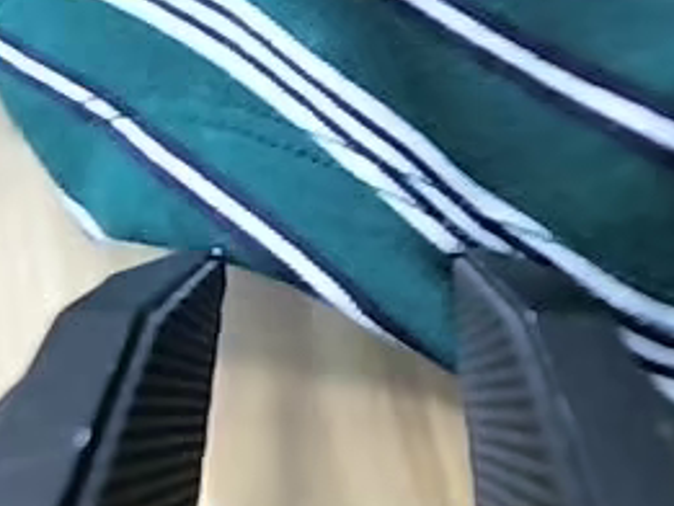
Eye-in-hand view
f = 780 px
- depth at pixel (50, 383): 0.069 m.
- pixel (344, 228) range from camera: 0.102 m.
- pixel (89, 132) distance from pixel (344, 228): 0.044 m.
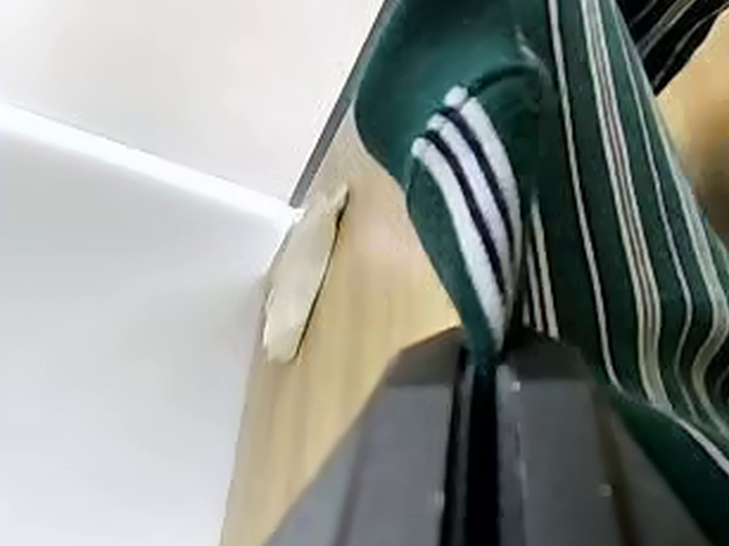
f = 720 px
- depth at pixel (65, 537): 0.787 m.
- pixel (153, 145) range from camera: 1.111 m.
- pixel (497, 150) distance from pixel (238, 350): 0.937 m.
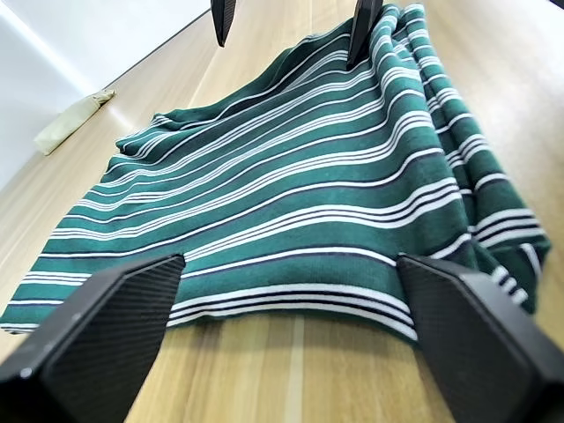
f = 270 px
- depth at pixel (392, 196): 0.118 m.
- pixel (182, 156) range from camera: 0.251 m.
- pixel (420, 247) distance from pixel (449, 303): 0.039 m.
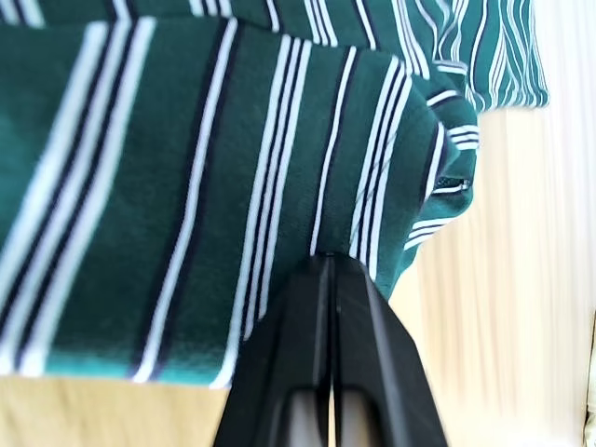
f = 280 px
- depth at pixel (19, 415): 0.082 m.
- pixel (106, 324) range from camera: 0.082 m.
- pixel (250, 135) distance from pixel (19, 415): 0.110 m.
